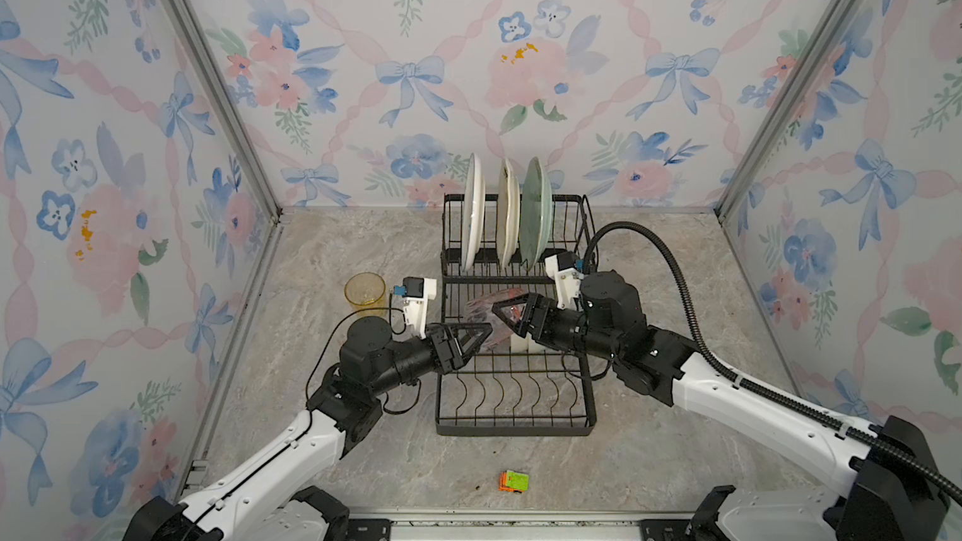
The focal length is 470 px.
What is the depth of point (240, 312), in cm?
108.9
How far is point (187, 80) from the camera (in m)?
0.909
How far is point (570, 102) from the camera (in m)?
1.033
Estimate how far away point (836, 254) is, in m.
0.896
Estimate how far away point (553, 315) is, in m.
0.685
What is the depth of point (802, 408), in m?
0.476
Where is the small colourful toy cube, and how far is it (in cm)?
(509, 480), 79.1 cm
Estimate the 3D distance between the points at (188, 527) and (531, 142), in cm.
94.4
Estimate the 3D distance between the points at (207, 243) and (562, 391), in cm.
78.0
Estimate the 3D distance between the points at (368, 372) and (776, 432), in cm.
46.0
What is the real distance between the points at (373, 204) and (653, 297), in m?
0.736
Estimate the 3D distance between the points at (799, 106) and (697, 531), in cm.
86.3
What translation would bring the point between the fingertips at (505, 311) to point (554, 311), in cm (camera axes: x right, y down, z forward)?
6.5, -1.0, -8.1
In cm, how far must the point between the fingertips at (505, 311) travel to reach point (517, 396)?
22.8
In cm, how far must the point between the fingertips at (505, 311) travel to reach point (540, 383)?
23.9
